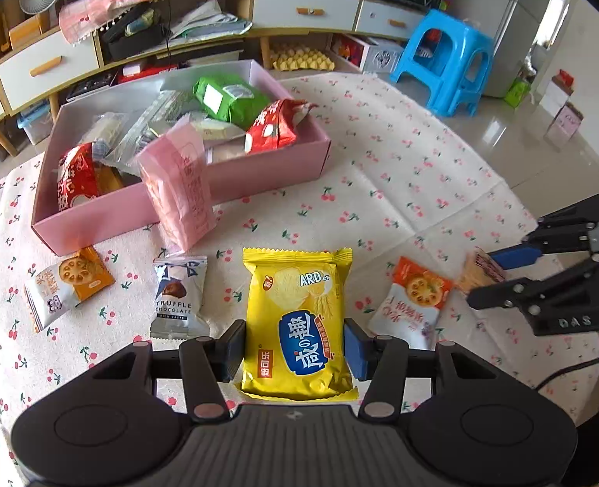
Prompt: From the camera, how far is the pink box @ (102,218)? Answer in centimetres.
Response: roughly 17.4 cm

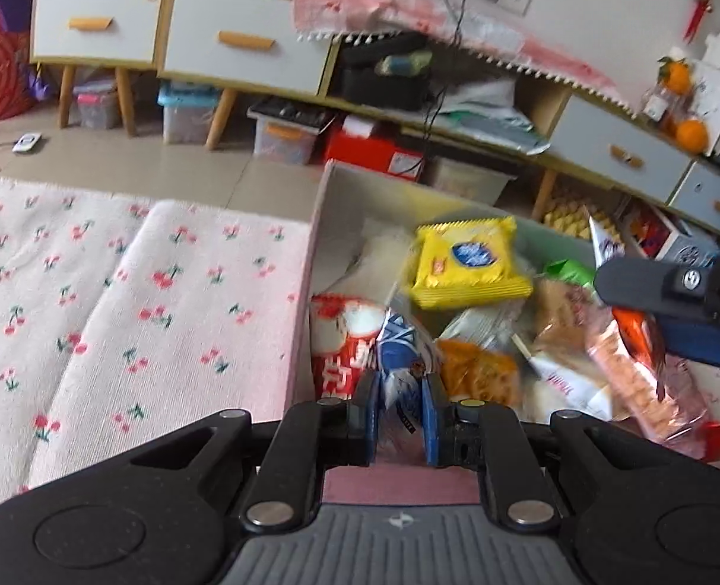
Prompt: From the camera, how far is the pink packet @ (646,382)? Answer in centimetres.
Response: roughly 18.0 cm

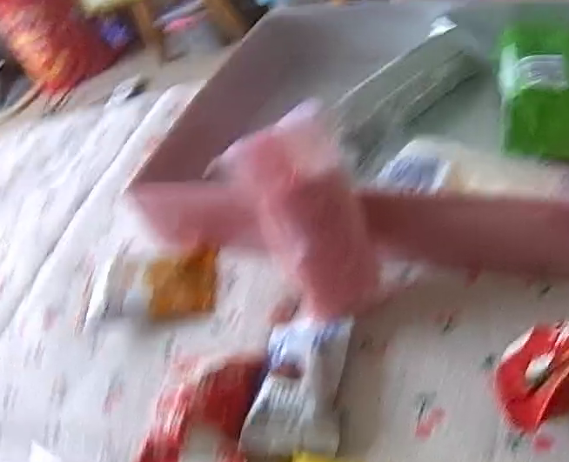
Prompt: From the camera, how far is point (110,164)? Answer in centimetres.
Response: roughly 46.8 cm

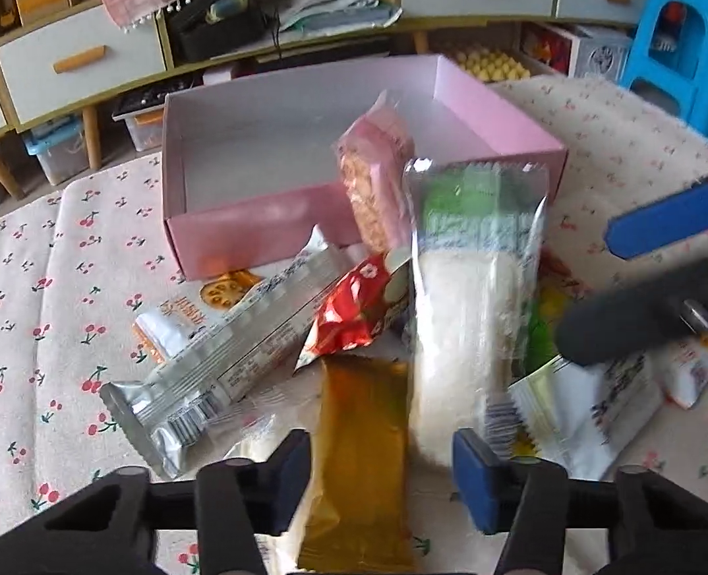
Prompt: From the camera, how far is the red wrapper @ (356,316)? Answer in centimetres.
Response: roughly 18.3 cm

